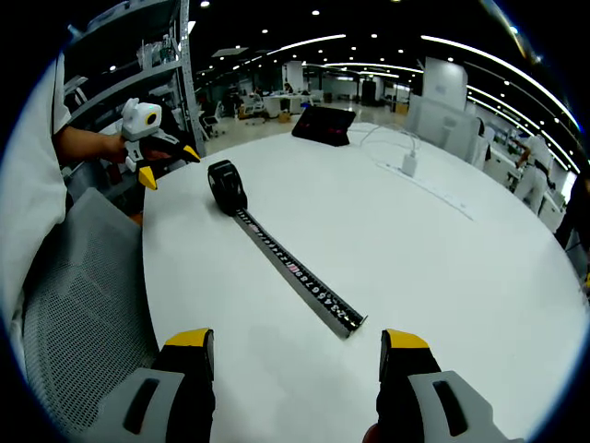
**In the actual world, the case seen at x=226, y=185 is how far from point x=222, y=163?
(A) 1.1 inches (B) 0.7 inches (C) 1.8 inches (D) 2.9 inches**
C

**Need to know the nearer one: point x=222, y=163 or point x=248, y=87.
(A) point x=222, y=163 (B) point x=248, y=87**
A

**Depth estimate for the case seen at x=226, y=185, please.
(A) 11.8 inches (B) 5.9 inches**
A

